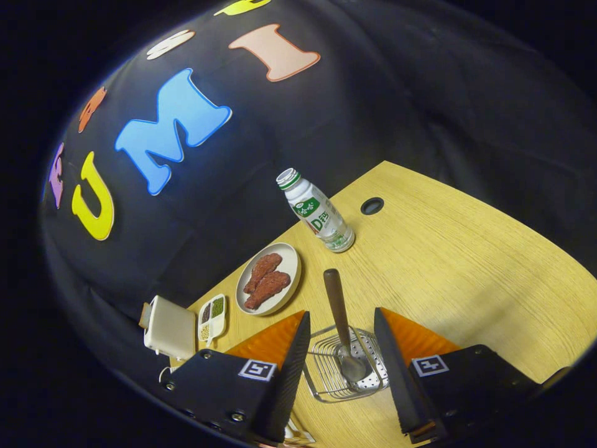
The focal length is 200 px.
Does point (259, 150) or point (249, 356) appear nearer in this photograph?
point (249, 356)

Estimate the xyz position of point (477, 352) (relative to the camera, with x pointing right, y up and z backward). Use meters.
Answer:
(0.072, -0.065, -0.043)

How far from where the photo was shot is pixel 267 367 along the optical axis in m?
0.064

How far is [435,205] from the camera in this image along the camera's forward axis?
310 mm

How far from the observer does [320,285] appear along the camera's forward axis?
0.351 m

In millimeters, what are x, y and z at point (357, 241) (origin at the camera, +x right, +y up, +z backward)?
(111, -39, -376)

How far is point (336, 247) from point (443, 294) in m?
0.210

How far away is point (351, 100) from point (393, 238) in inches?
17.82

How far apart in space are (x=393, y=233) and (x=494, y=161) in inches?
16.99

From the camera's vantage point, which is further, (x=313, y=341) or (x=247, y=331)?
(x=247, y=331)

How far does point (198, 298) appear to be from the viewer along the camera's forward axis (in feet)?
2.203

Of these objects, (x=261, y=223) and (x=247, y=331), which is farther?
(x=261, y=223)

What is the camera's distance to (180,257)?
0.593 meters

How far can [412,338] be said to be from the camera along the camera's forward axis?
0.080 m

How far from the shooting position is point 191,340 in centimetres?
46.1

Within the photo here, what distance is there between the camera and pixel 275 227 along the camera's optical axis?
24.00 inches

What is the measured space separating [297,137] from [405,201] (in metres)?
0.335

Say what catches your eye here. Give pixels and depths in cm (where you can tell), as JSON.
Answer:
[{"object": "silver wire basket", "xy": [345, 366]}, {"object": "pale wooden table", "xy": [466, 274], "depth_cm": 18.8}, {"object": "brown-handled metal spoon", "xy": [342, 330]}]
